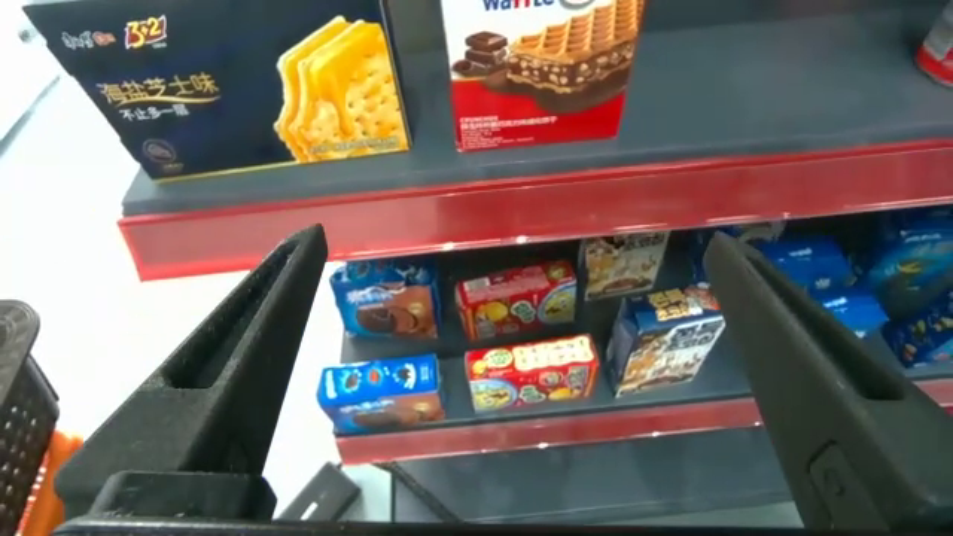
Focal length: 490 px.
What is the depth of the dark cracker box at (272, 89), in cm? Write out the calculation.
Real size ≈ 15.8 cm
Edge pixels: (85, 89), (399, 89)
Size in pixels = 399 − 85 = 314 px
Depth = focal length × real size / size in pixels = 490 × 15.8 / 314 = 24.7 cm
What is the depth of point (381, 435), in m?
0.59
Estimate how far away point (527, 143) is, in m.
0.29
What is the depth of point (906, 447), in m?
0.07
